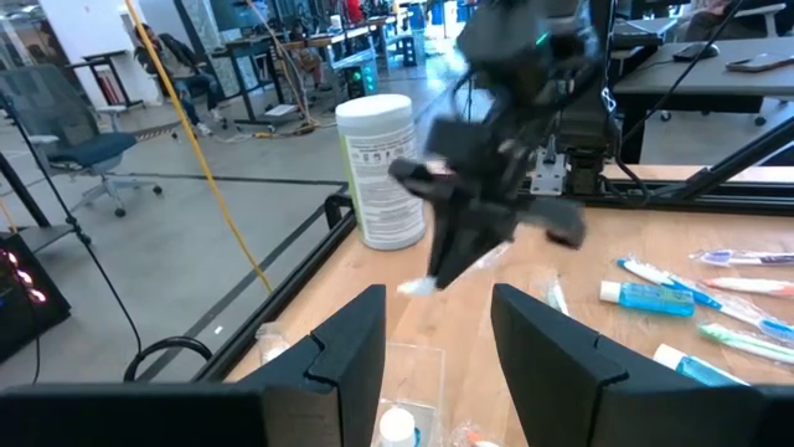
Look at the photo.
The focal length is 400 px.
To aim directly at the toothbrush at (737, 340), the end effector must shift, in its own camera frame, down.
The TCP, moving up or down in the tool frame to center on the white cap at (398, 424), needs to go 15.7 centimeters down.
Ignoring sideways offset, the white cap at (398, 424) is ahead of the fingertips along the gripper's pointing direction by 10.8 centimeters.
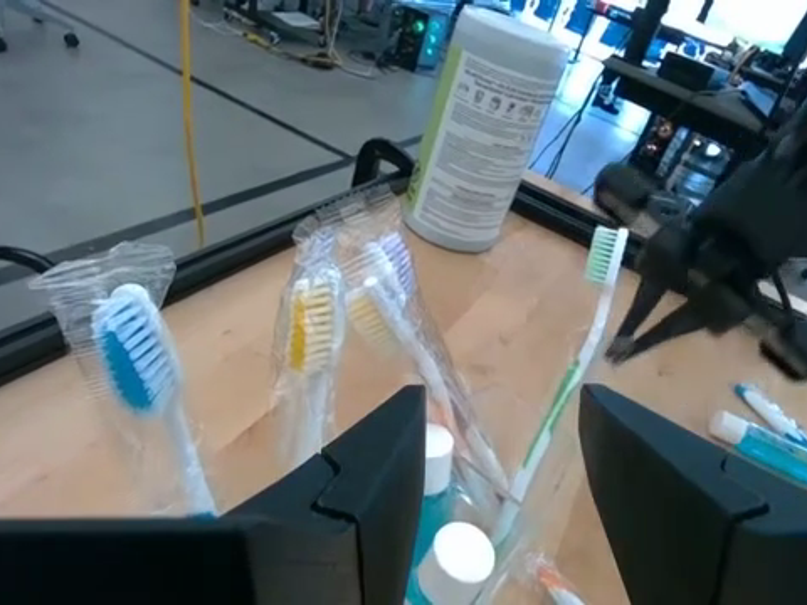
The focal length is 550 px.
The TCP, moving up or down in the tool frame to center on the toothbrush at (137, 350), needs to go 0.3 centimeters up.
Ignoring sideways offset, the toothbrush at (137, 350) is ahead of the fingertips along the gripper's pointing direction by 1.8 centimeters.
